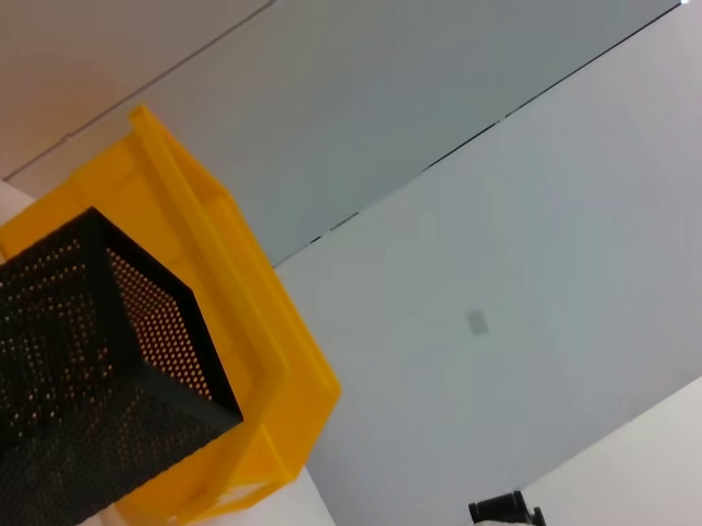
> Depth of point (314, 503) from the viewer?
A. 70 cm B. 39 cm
A
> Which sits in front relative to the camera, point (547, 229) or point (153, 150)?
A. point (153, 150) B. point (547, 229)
A
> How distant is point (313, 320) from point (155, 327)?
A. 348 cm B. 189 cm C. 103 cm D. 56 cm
D
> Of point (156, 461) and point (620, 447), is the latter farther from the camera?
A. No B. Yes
B
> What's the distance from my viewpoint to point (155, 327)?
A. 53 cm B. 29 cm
B
